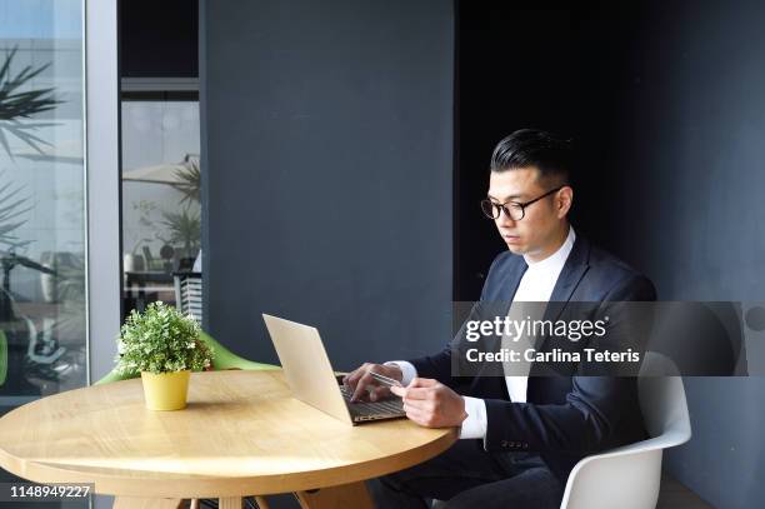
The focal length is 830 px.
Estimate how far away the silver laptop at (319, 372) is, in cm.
203.9
